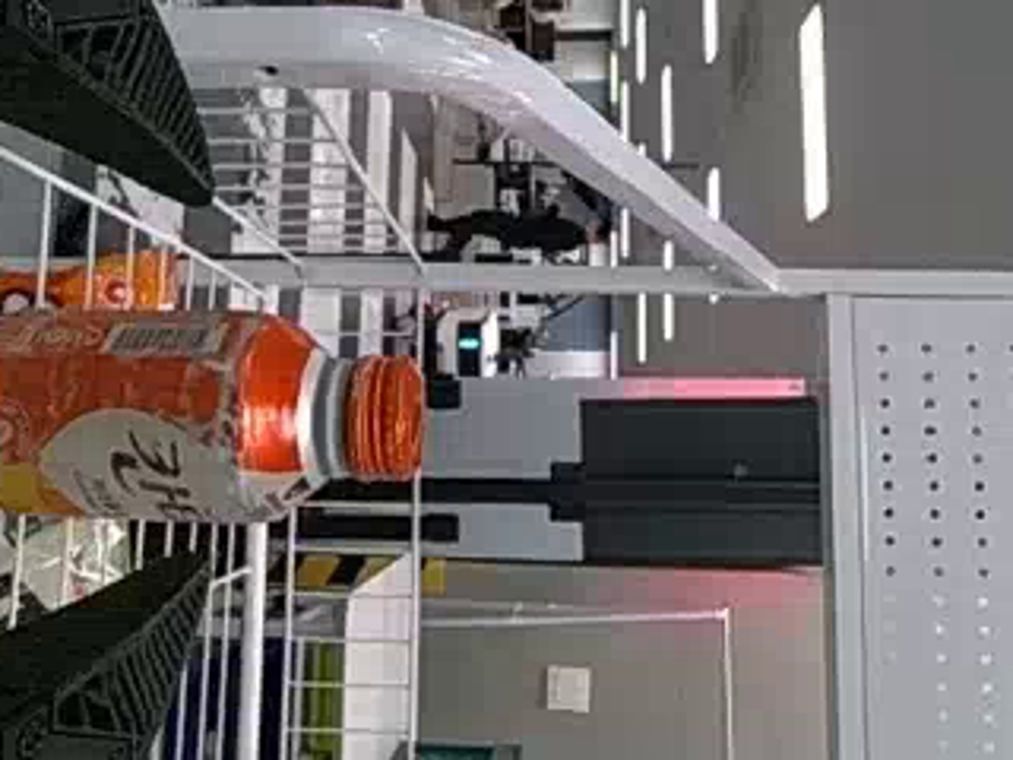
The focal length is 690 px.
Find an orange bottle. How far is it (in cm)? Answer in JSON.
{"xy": [131, 413], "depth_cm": 18.2}
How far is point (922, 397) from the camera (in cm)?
39.6
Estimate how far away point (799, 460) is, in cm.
130.3
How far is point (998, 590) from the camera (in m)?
0.383
